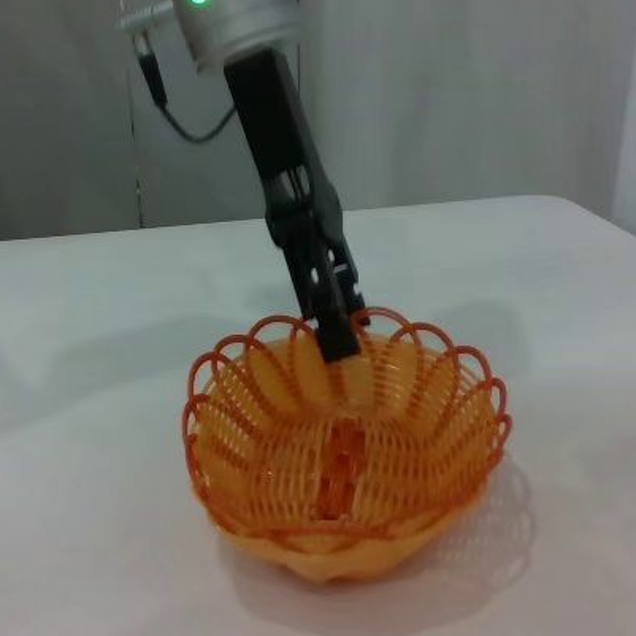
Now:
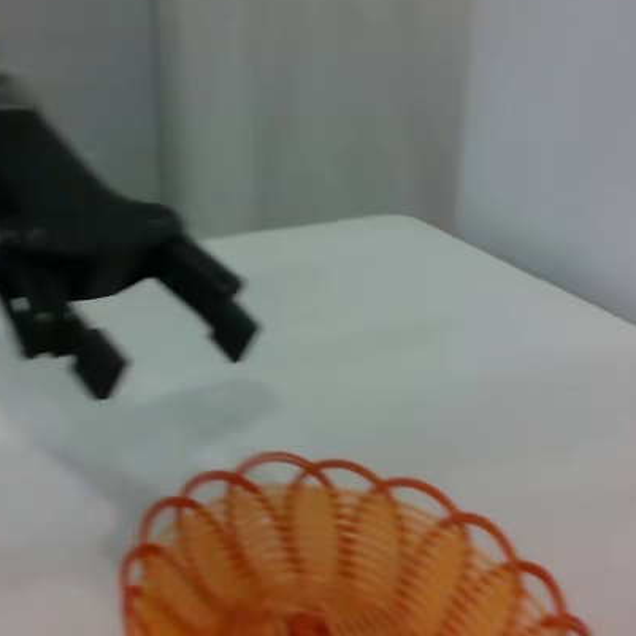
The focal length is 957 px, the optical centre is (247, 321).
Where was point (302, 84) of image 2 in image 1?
[452, 54]
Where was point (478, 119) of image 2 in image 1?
out of view
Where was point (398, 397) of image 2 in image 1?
[539, 400]
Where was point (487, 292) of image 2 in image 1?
out of view
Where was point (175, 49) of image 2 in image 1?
[321, 13]
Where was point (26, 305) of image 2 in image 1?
moved
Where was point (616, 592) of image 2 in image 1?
out of view
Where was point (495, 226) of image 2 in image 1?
out of view
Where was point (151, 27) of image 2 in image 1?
out of view
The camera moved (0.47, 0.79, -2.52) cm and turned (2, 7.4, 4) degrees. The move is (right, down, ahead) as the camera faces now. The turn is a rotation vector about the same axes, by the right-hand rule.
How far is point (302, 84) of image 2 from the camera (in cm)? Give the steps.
Same point in image 1: (452, 54)
Lens distortion: small
Corrected for the turn = (452, 54) rotated by (-2, -7.4, -4) degrees = (307, 85)
Parallax in x = 307 - 302 = 5 px, too small to triangulate
Depth: about 125.8 cm
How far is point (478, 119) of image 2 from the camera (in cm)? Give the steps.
Same point in image 1: out of view, so can't triangulate
Depth: about 80.4 cm
